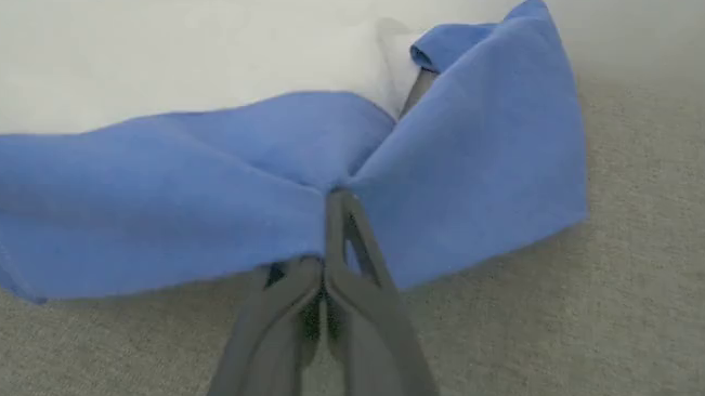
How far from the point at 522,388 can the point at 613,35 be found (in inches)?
12.29

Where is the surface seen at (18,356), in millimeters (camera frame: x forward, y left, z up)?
(182, 113, -54)

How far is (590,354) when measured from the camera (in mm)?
198

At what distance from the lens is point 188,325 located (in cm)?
19.2

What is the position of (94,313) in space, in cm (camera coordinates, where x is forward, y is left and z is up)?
(19.3, 9.2, -4.1)

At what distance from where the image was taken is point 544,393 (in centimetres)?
18.8

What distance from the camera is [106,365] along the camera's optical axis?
0.18 m

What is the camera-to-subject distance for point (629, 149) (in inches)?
10.56

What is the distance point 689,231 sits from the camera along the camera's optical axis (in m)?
0.24

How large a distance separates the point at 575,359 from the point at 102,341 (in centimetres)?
16.4

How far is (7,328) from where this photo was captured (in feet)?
0.62

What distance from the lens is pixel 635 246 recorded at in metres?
0.23

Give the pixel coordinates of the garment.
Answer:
(157, 185)

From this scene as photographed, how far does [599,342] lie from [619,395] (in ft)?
0.06
